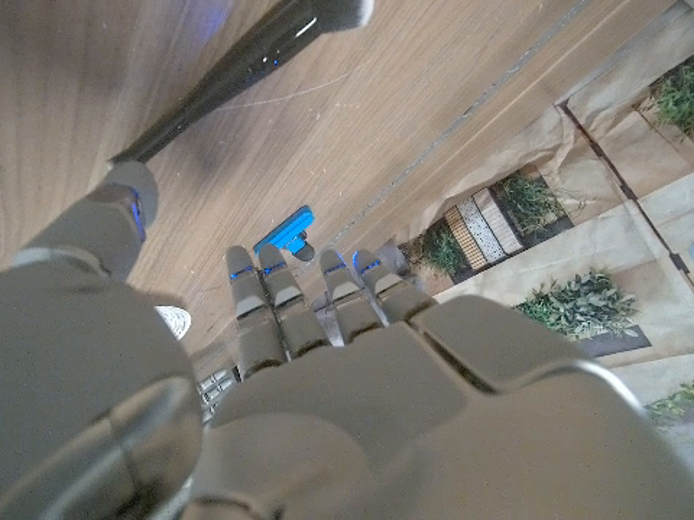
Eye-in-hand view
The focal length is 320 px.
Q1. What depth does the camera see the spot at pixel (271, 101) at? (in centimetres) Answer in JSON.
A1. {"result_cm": 19.5}

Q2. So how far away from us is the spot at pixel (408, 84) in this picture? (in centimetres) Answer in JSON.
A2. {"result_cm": 27.0}

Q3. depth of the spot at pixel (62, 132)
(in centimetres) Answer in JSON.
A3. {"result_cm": 13.2}

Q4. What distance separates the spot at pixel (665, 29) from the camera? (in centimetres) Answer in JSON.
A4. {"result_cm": 50.6}

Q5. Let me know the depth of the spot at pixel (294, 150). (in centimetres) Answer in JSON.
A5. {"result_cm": 25.1}

